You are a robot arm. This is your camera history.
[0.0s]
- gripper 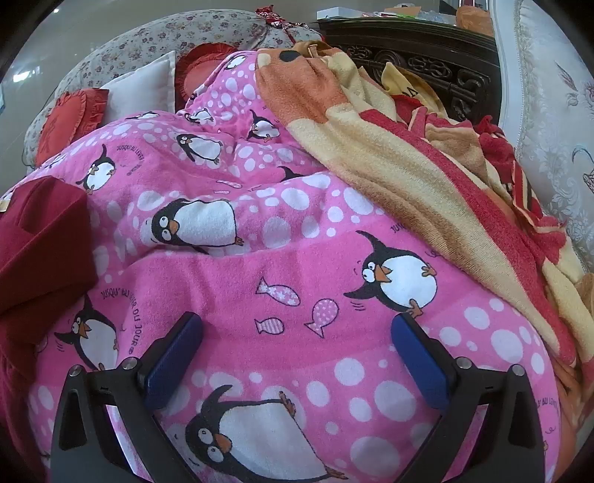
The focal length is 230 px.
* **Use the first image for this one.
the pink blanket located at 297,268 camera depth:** 12.8 cm.
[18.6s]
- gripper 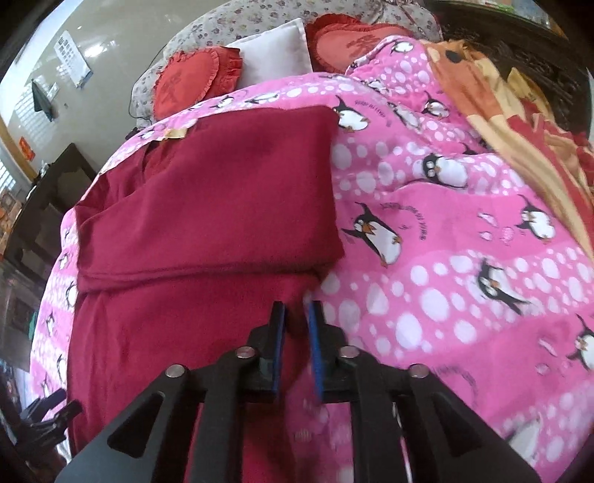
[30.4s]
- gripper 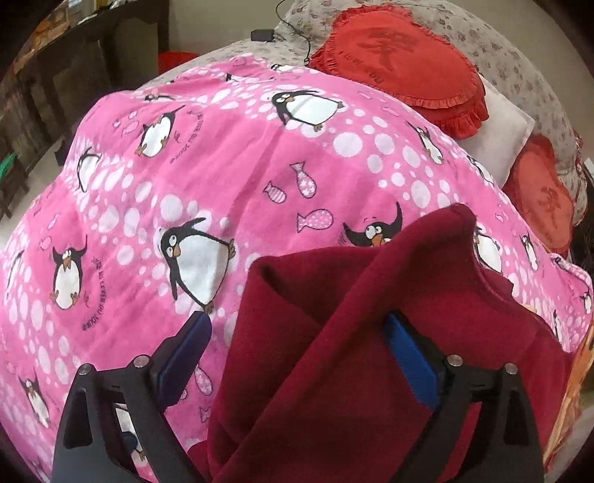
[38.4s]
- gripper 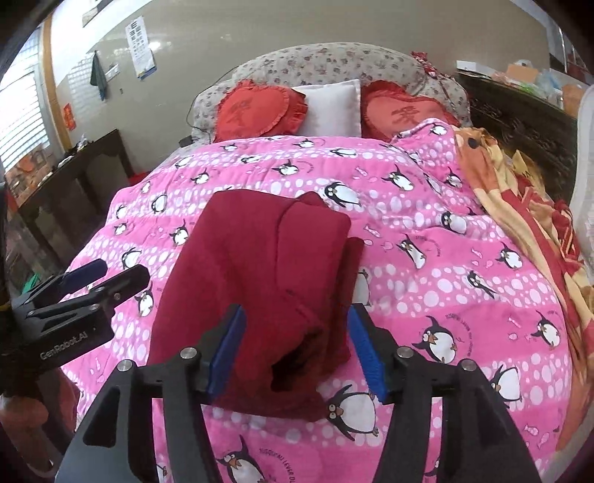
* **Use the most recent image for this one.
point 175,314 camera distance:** 17.9 cm.
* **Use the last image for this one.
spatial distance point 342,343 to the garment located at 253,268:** 10.2 cm.
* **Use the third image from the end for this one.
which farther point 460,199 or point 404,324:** Point 460,199.
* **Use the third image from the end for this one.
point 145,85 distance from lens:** 60.1 cm.
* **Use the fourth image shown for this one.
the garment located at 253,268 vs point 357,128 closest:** The garment located at 253,268.
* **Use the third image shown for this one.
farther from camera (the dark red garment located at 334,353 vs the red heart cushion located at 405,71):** The red heart cushion.
